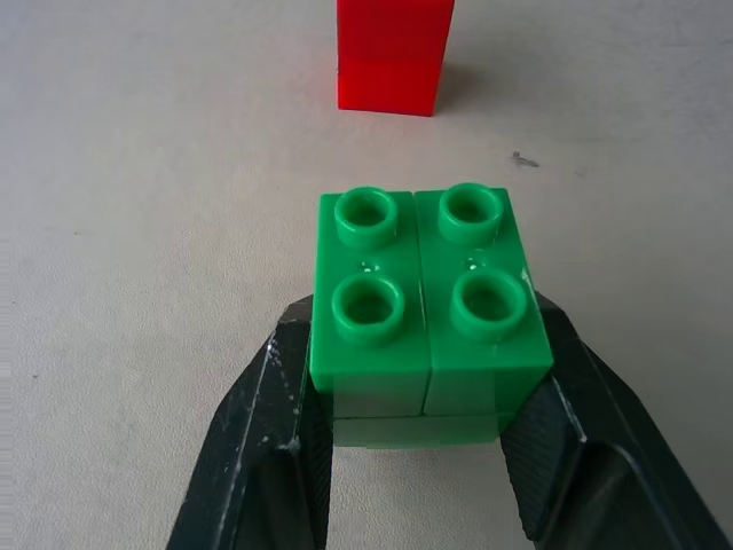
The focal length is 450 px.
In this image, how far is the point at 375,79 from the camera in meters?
0.133

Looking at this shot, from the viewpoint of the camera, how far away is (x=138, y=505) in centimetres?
8.7

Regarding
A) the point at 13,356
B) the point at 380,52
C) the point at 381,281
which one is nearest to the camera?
the point at 381,281

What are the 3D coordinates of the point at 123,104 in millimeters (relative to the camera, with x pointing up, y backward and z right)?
(53, -137, -75)

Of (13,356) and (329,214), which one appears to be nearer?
(329,214)

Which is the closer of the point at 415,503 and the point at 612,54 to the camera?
the point at 415,503

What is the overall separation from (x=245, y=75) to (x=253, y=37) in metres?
0.020

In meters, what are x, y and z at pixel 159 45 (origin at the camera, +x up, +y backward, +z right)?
(0.078, -0.151, -0.070)

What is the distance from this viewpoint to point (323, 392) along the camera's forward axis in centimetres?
6.7

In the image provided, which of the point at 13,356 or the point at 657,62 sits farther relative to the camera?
the point at 657,62

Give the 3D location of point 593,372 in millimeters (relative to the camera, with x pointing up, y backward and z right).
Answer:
(-14, -67, 34)

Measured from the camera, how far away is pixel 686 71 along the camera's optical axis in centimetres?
15.5

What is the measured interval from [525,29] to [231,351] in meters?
0.149

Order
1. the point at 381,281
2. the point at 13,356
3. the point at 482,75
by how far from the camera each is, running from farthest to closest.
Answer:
the point at 482,75 > the point at 13,356 > the point at 381,281

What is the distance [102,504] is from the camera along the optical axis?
87 mm

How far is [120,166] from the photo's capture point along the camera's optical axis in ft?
0.416

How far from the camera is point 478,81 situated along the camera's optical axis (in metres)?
0.146

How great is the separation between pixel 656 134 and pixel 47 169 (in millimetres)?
181

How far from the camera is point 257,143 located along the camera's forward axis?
5.20 inches

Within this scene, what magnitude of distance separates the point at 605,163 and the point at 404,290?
9.8 cm

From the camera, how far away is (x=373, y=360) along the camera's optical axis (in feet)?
0.205

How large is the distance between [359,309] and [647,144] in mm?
120
